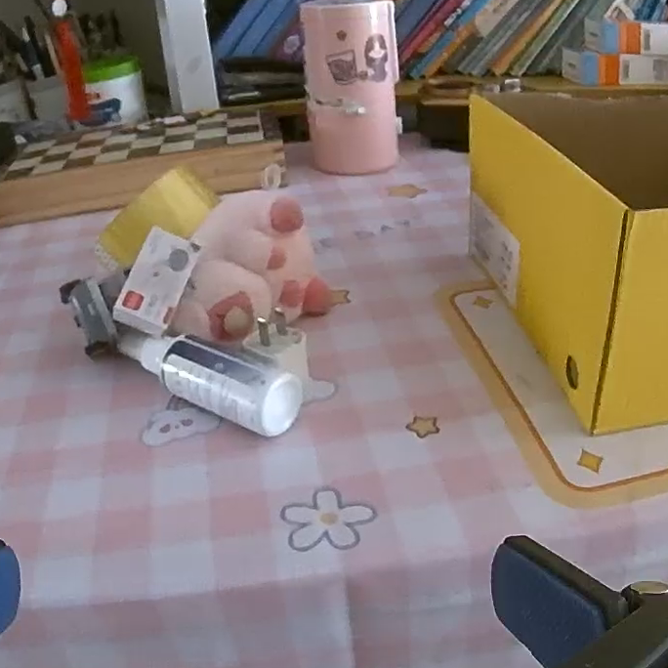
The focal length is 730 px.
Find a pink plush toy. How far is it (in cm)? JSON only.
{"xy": [246, 257], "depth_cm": 41.5}
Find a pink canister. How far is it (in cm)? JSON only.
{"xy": [349, 86], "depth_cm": 62.6}
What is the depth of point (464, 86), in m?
0.707
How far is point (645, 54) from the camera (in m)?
0.763
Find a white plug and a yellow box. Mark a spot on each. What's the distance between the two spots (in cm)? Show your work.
White plug: at (280, 345), depth ≈ 38.4 cm
Yellow box: at (158, 208), depth ≈ 44.3 cm
Gap in the image plane ≈ 11.3 cm
Depth gap = 44.3 − 38.4 = 5.9 cm
Distance = √(gap in the image plane² + depth gap²) = √(11.3² + 5.9²) = 12.7 cm
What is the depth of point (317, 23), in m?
0.608
